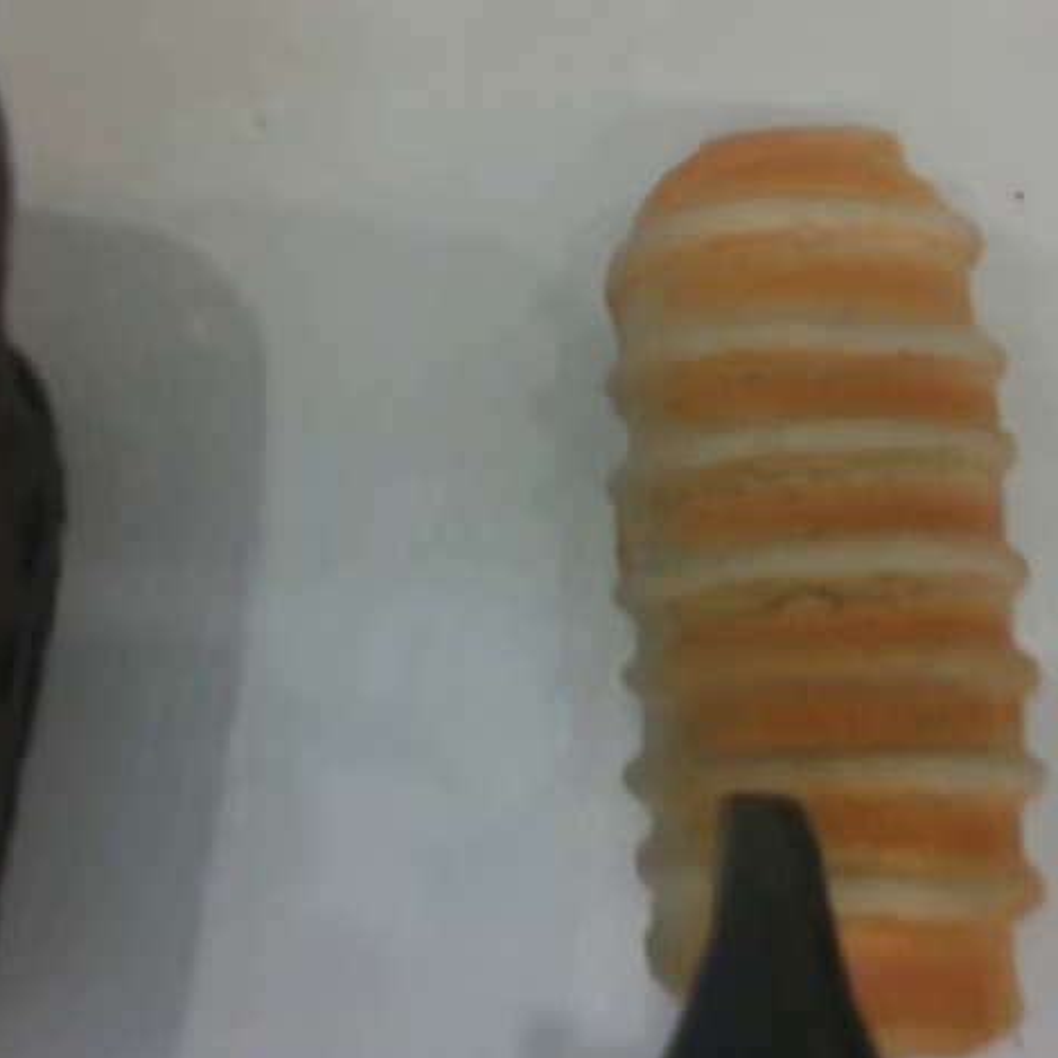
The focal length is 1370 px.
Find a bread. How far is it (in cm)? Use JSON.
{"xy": [815, 519], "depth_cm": 21.0}
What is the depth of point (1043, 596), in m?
0.245
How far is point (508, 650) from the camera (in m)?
0.248
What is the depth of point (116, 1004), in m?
0.238
